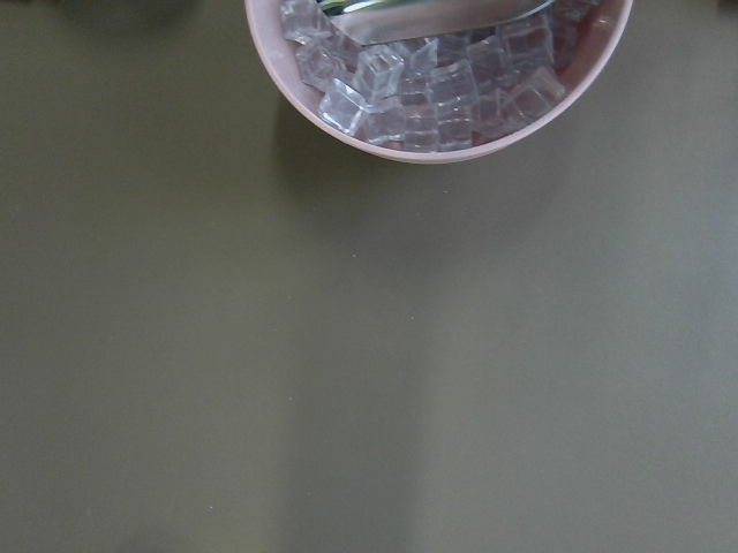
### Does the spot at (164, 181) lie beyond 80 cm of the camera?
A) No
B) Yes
A)

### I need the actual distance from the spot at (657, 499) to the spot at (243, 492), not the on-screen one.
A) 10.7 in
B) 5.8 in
A)

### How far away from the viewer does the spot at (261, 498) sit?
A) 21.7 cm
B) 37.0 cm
B)

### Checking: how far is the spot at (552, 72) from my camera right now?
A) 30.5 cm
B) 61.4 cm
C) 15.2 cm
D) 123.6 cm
A)

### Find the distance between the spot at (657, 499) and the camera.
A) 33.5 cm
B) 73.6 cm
A)

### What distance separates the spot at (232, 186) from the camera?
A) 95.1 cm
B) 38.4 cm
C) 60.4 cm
B)

